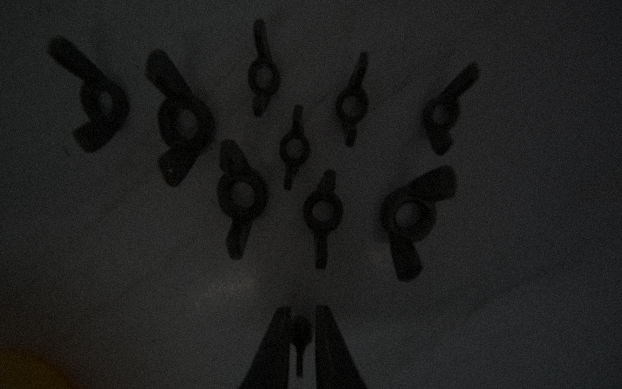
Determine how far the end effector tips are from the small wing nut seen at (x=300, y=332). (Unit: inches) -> 0.3 inches.
